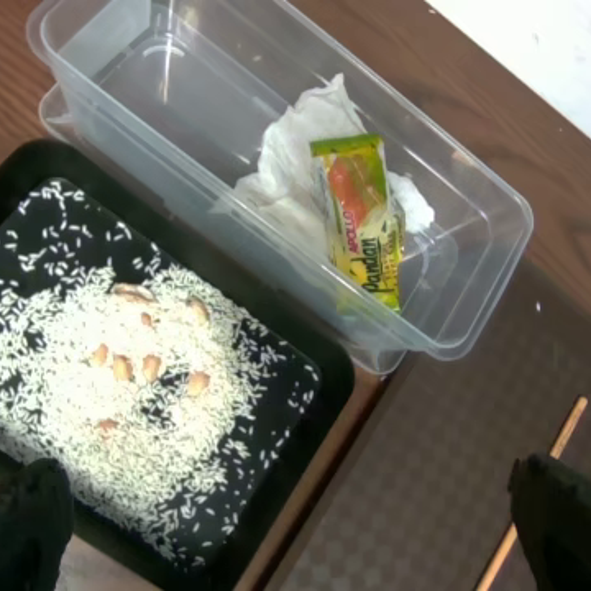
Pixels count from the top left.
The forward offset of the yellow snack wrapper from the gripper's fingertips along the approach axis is 31 centimeters.
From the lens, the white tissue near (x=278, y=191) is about 40 centimeters away.
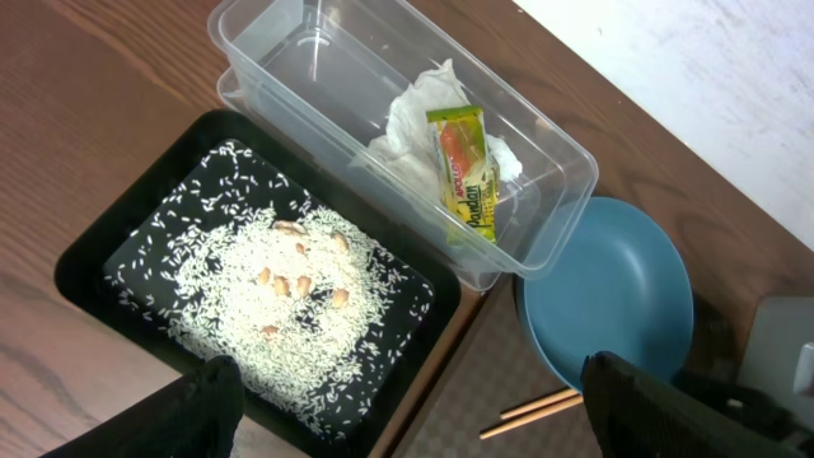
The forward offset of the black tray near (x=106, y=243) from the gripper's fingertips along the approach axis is 22 centimeters.
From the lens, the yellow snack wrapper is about 40 centimeters away.
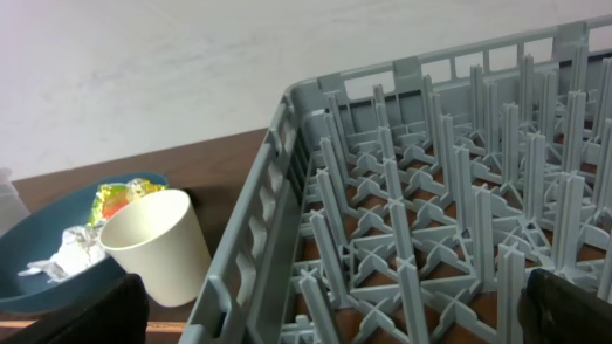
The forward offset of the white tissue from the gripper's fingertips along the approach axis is 25 centimeters.
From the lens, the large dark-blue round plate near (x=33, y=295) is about 33 centimeters away.
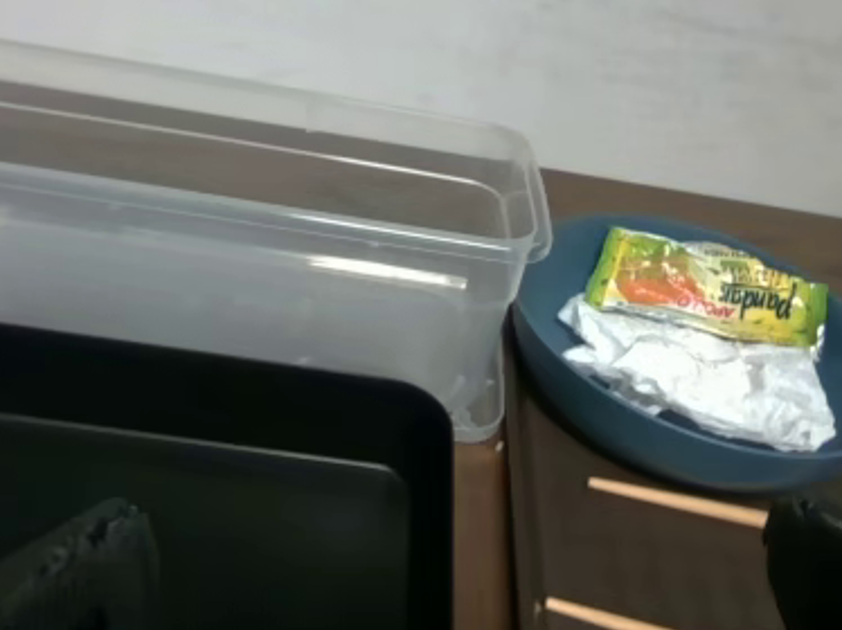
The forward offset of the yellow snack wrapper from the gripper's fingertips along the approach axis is 32 centimeters.
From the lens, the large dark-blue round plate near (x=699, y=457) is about 31 centimeters away.
